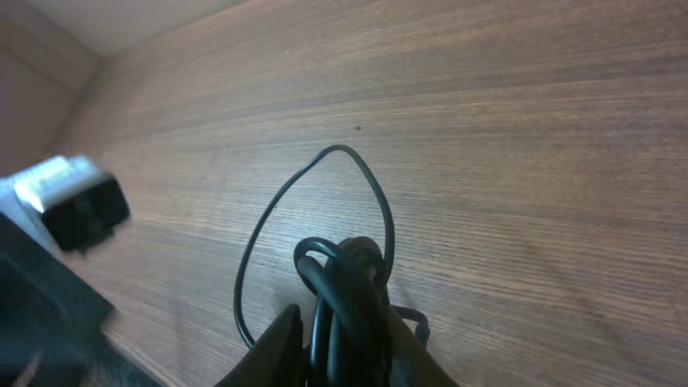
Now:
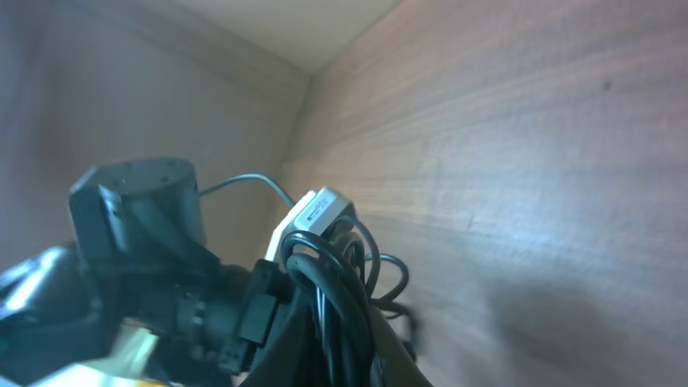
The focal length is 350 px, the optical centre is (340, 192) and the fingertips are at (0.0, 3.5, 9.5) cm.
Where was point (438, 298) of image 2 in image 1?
[204, 313]
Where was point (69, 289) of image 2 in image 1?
out of view
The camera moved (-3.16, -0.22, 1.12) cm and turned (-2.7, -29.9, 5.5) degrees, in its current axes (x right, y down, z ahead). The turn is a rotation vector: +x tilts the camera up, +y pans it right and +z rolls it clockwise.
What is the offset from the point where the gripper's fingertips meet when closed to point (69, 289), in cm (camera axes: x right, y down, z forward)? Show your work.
Same point in image 1: out of view, so can't triangulate
Depth ≈ 21.4 cm
Right of the camera ≈ -16.8 cm
Down from the camera ≈ 6.0 cm
Offset = (right, down, depth) - fingertips = (-16.8, 6.0, 21.4) - (0.0, 3.5, 9.5) = (-16.8, 2.5, 11.9) cm
Between the fingers? no
